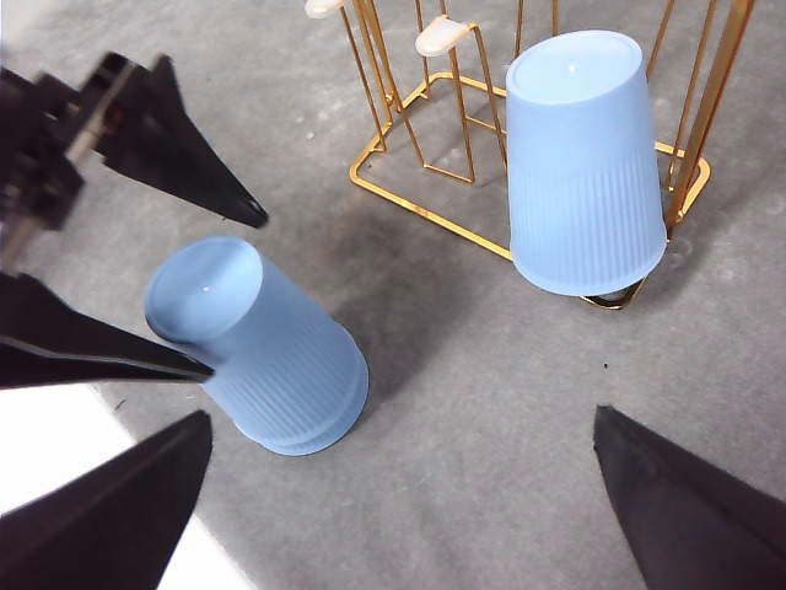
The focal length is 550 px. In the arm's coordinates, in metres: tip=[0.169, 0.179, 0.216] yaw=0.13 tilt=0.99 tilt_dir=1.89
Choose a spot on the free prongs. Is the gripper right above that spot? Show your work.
Free prongs: at (441, 35)
Spot straight below the gripper: (506, 563)
Gap right in the image ≈ 0.007 m, ignoring height (the point only appears left of the landing spot because of the viewpoint)
Gap up in the image ≈ 0.206 m
Image right, in the arm's axes = (cos(yaw), sin(yaw)) = (cos(0.13), sin(0.13)) = (0.992, 0.130)
Image up, in the arm's axes = (-sin(yaw), cos(yaw)) = (-0.130, 0.992)
Move = gap right × image right + gap up × image up = 0.007 × (0.992, 0.130) + 0.206 × (-0.130, 0.992) = (-0.020, 0.205) m
Goal = tip + move = (0.169, 0.179) + (-0.020, 0.205) = (0.149, 0.384) m
Length of the move = √((-0.020)² + 0.205²) = 0.206 m
Lined up (within 0.02 m)? 0.206 ≥ 0.02, so no
